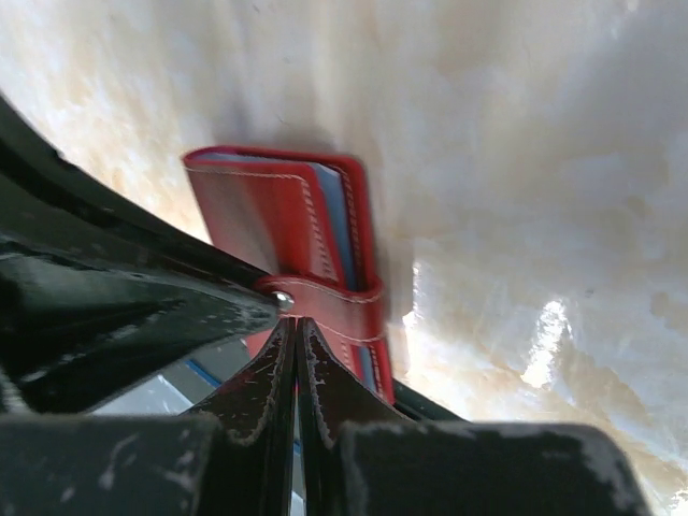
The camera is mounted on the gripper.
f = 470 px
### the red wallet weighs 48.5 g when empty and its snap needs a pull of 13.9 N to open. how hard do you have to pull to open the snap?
it takes a pull of 13.9 N.

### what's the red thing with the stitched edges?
it looks like a small wallet or card holder.

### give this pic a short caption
gripper reaching over a red wallet

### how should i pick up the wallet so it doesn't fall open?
keep the snap fastened and grip it gently across both covers.

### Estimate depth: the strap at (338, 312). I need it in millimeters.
Roughly 153 millimeters.

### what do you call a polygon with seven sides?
a heptagon

